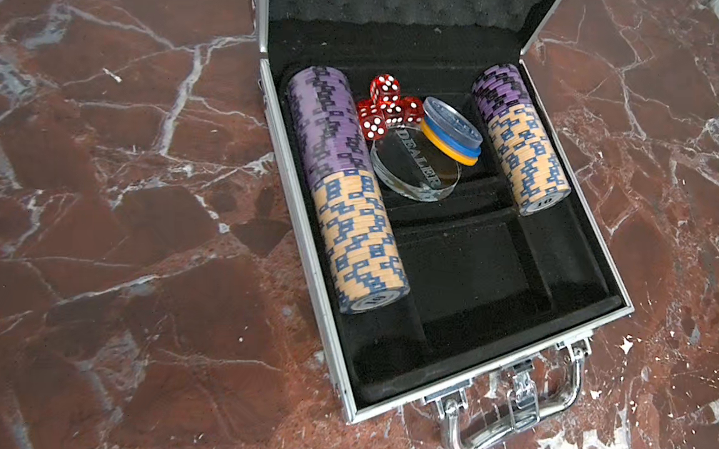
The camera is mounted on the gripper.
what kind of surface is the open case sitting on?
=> it's on a reddish-brown marble-look surface with pale veins.
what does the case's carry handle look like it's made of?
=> it looks like shiny, chrome-coloured metal.
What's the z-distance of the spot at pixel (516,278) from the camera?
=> around 28.2 cm
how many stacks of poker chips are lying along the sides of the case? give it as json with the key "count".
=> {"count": 2}
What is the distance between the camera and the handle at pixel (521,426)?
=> around 23.6 cm
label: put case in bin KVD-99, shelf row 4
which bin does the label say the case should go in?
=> bin KVD-99
